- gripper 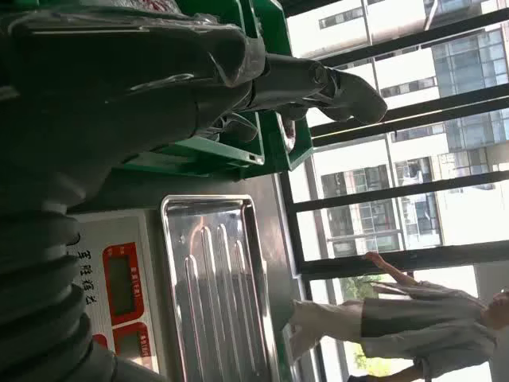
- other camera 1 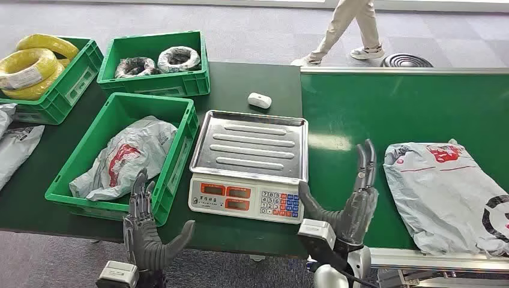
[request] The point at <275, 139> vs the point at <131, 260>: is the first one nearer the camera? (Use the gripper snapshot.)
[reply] No.
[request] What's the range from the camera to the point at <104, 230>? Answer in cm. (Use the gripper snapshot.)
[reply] 29 cm.
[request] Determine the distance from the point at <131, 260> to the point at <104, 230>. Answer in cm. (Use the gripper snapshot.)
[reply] 3 cm.
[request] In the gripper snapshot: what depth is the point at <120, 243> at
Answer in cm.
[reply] 29 cm.
